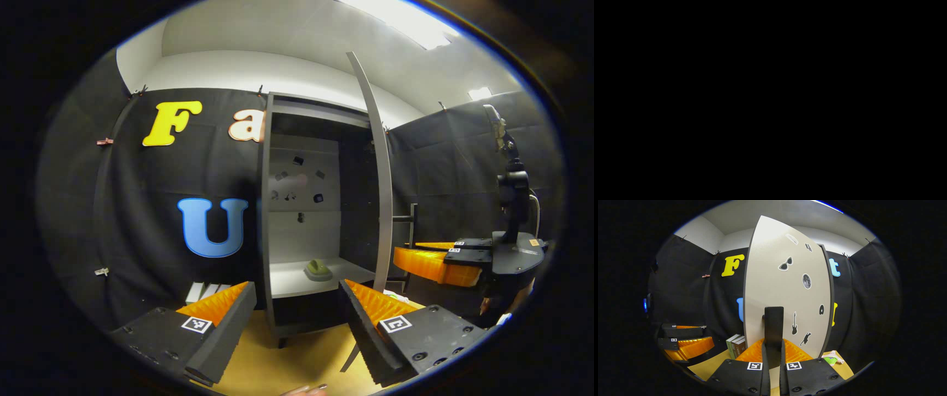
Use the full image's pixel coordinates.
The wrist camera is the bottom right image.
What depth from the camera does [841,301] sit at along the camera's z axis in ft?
2.701

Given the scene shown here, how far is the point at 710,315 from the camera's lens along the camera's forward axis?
88.2 cm

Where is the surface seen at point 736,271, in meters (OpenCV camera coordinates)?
(-0.419, -0.375, 0.895)

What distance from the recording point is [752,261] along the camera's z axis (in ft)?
0.489

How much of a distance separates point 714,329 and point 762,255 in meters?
1.151

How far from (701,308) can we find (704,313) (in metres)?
0.081

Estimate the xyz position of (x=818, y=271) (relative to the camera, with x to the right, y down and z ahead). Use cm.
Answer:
(18.4, -13.2, 29.9)

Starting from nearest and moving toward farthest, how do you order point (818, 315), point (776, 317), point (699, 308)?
point (776, 317), point (818, 315), point (699, 308)

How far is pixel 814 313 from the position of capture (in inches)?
10.83

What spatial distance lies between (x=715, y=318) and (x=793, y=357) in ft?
3.580

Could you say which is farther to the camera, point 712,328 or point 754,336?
point 712,328

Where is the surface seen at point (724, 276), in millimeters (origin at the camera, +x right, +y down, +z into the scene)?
(-580, -322, 905)

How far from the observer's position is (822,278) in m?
0.312

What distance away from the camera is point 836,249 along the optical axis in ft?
2.900

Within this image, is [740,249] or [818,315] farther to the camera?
[740,249]

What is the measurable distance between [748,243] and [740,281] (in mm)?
767

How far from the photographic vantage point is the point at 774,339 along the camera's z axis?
128mm

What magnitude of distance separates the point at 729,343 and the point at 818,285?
0.655 meters

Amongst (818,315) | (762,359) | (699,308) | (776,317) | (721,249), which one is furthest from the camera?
(721,249)

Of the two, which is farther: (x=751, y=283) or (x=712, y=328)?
(x=712, y=328)

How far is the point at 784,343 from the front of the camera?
121mm

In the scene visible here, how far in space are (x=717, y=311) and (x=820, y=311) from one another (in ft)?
3.412

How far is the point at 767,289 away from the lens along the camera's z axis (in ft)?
0.541
